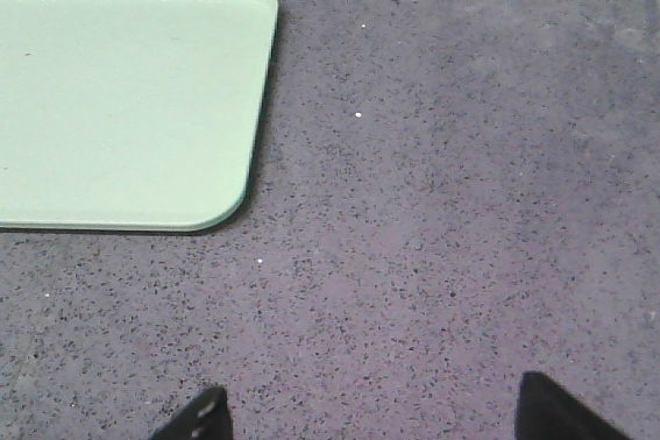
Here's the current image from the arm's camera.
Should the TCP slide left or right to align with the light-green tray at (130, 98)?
left
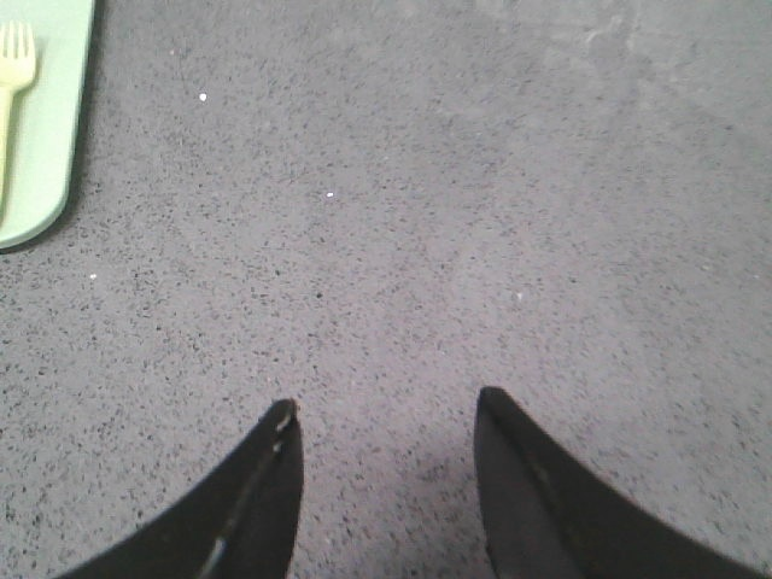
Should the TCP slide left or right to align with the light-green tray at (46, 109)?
left
